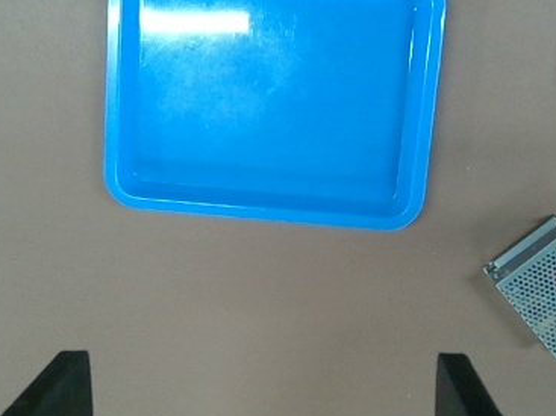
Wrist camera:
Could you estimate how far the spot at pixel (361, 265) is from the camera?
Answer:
0.654 m from the camera.
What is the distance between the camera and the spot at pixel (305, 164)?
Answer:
Looks like 0.630 m.
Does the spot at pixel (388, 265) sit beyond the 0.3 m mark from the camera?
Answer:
yes
